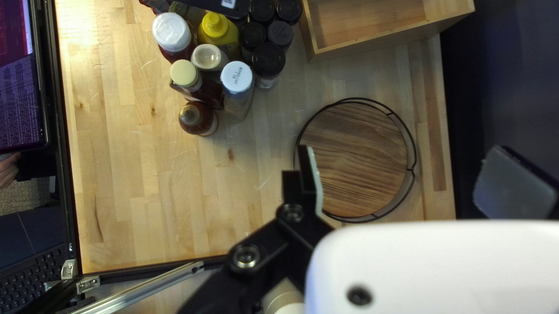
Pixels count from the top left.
3D distance between the screen at (17, 87) and the round wooden tray at (358, 154): 26.6 in
depth of the round wooden tray at (358, 154): 23.9 in
deeper of the surface at (392, 272) and the screen at (17, 87): the screen at (17, 87)
measured distance the surface at (247, 241) to the surface at (463, 50): 35.5 in
depth order the surface at (507, 14) vs the surface at (463, 50) - farther: the surface at (463, 50)
the surface at (18, 296) z distance from camera: 29.5 in
measured depth of the surface at (247, 241): 3.9 in
depth at the surface at (402, 160): 24.3 in
